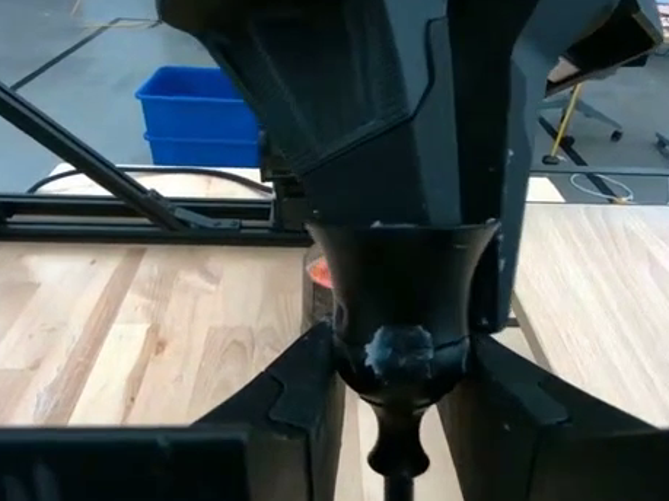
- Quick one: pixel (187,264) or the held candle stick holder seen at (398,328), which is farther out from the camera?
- pixel (187,264)
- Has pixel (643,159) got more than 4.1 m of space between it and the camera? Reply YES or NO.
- NO
